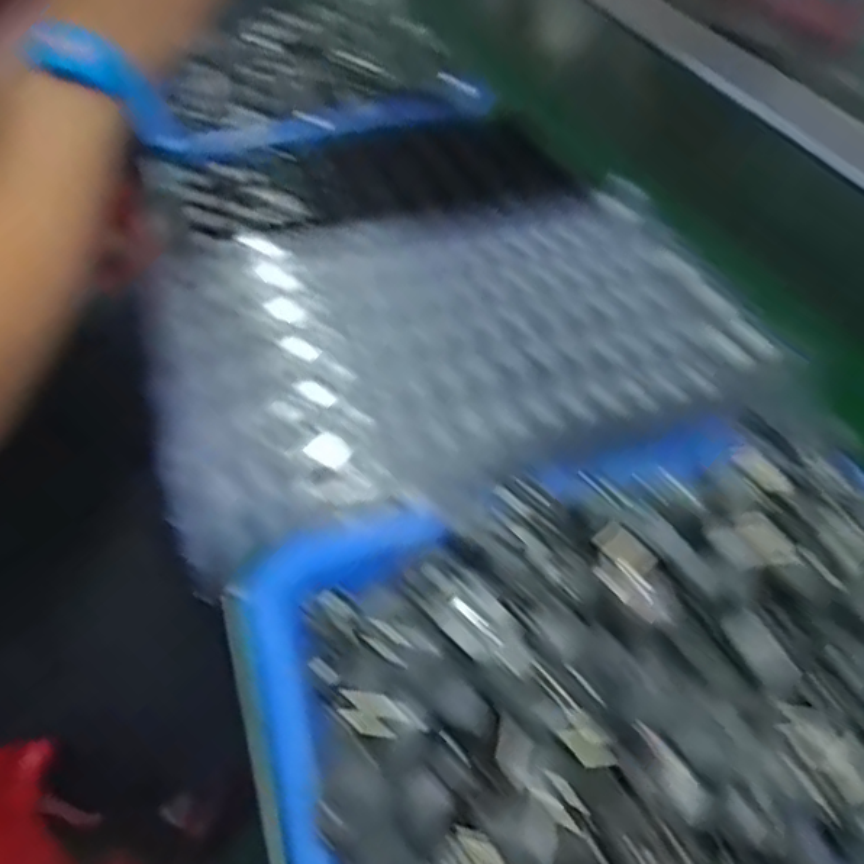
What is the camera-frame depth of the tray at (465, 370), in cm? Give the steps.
Edges: (169, 508), (752, 317)
Real span across the line of sight ≈ 38.7 cm
Span in pixels = √((752 - 169)² + (508 - 317)²) = 613 px
Focal length ≈ 810 px
Distance from the camera = focal length · real span / span in pixels = 810 · 38.7 / 613 = 51.1 cm
